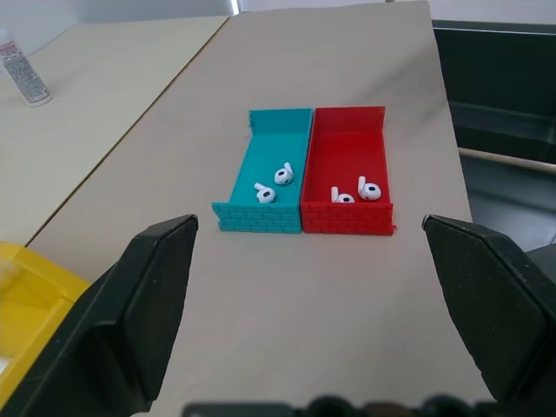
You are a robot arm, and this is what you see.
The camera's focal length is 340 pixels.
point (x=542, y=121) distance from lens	32.7 inches
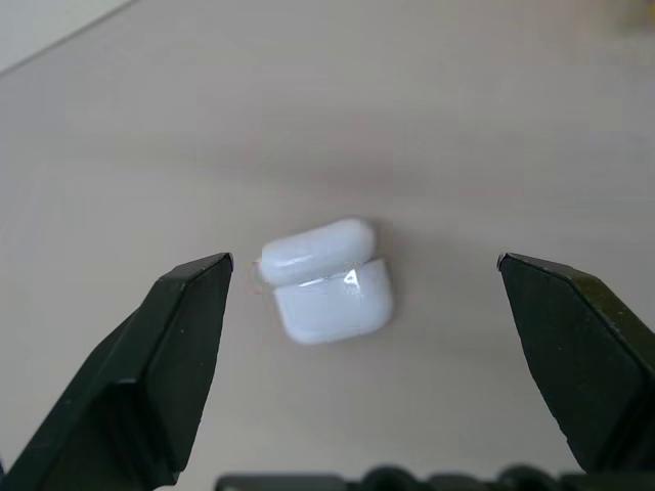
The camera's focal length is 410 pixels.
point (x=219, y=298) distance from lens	3.7 inches
